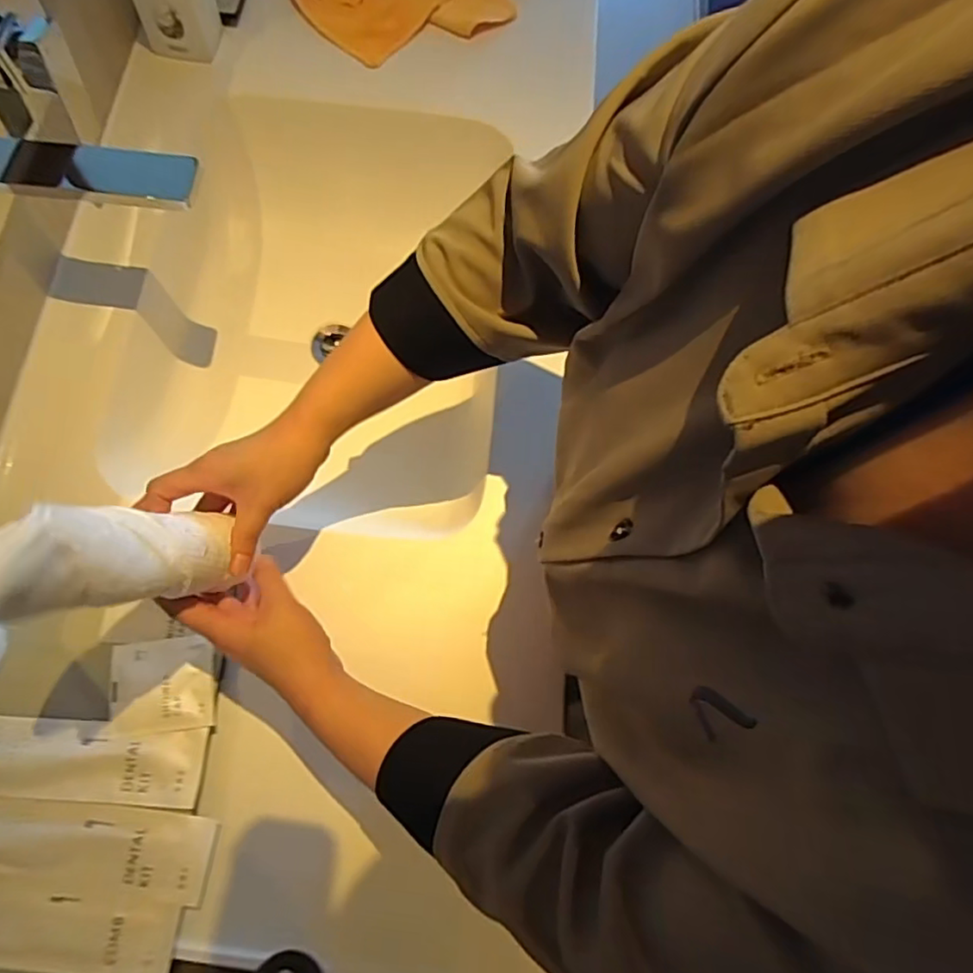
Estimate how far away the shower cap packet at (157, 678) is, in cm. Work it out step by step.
Opposite edges: (110, 683), (218, 683)
True size ≈ 8.9 cm
Size in pixels = 218 − 110 = 108 px
Focal length ≈ 610 px
Depth = focal length × true size / size in pixels = 610 × 8.9 / 108 = 50.3 cm
